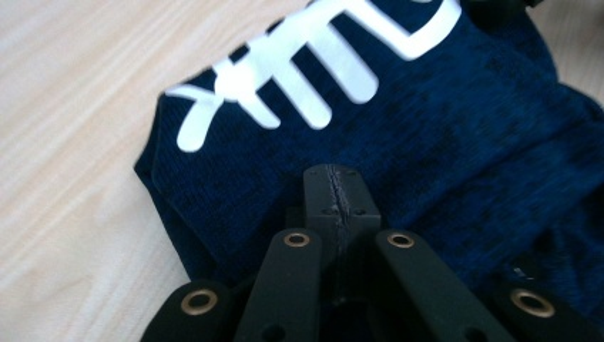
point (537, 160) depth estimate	10.9 centimetres
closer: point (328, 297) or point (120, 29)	Point (328, 297)
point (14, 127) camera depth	15.3 centimetres
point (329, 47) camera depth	13.9 centimetres
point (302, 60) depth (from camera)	14.1 centimetres
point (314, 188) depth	9.3 centimetres
